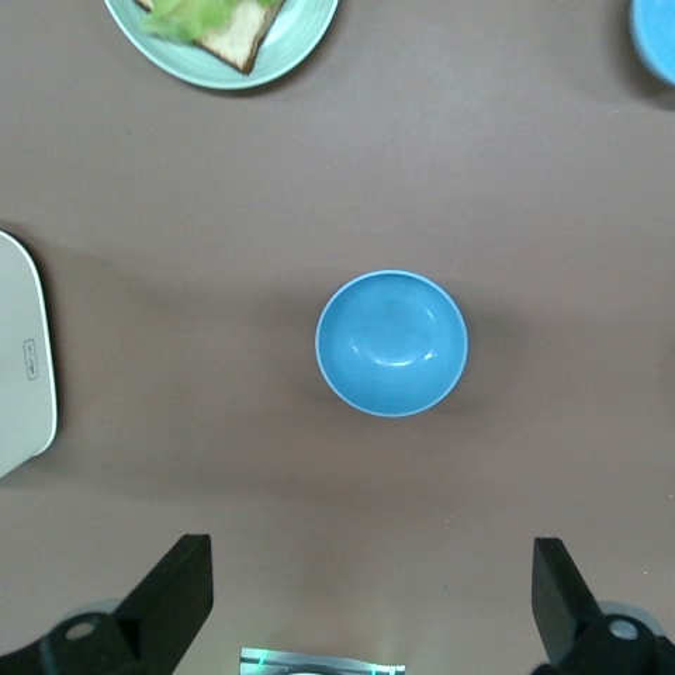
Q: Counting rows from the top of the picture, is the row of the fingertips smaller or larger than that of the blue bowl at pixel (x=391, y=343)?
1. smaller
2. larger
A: 2.
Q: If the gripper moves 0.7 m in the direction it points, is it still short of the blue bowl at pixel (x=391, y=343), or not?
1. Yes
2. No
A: 2.
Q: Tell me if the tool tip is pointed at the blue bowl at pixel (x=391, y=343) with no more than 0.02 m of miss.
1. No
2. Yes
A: 1.
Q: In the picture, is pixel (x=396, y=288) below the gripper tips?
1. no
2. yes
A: 1.
